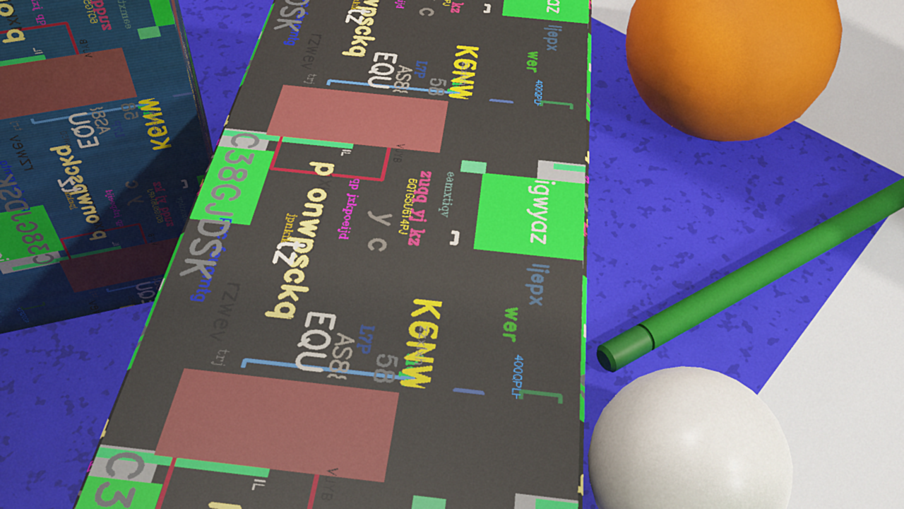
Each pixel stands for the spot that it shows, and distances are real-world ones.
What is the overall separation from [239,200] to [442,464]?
64 millimetres

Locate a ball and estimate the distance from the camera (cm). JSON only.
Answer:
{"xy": [688, 446], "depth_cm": 17.6}

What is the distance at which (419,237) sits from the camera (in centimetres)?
16.1

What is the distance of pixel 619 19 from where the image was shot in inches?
13.03

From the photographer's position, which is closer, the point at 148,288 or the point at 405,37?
the point at 405,37

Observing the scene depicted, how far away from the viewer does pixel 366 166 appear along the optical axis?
0.172 metres

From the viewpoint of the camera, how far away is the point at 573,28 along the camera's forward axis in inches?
7.91

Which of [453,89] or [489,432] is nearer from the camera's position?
[489,432]

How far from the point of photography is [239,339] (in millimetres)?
146

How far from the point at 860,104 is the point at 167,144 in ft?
0.753

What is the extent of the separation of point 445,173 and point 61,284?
0.115 meters

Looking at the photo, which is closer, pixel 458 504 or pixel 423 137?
pixel 458 504

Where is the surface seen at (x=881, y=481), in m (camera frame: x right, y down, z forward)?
(0.104, 0.055, 0.218)

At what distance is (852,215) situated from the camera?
0.858ft

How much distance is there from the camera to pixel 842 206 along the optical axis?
275 mm

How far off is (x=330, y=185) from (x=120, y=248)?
82 millimetres

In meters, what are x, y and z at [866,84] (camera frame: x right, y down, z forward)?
(0.145, -0.059, 0.312)

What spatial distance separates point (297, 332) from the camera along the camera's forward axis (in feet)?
0.483
